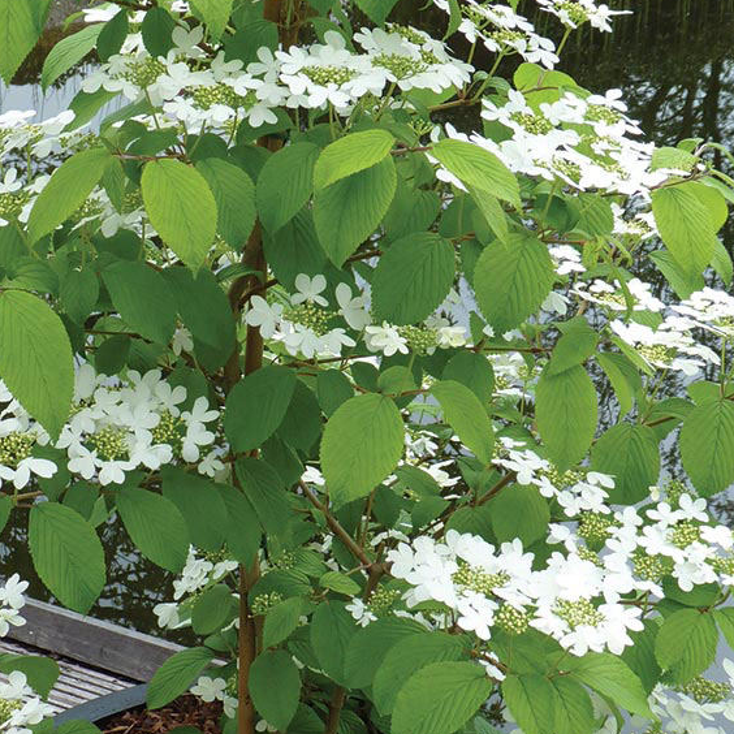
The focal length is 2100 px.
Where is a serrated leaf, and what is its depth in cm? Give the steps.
Position in the image: (31, 355)
Edge pixels: (5, 289), (61, 428)
Apparent size = √((61 - 5)² + (428 - 289)²) = 150 px
Actual size ≈ 9.5 cm
Distance from the camera = focal length · actual size / apparent size = 2100 · 9.5 / 150 = 133.0 cm
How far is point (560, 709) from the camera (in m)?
1.385
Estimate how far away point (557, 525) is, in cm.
153.8
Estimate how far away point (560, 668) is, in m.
1.418
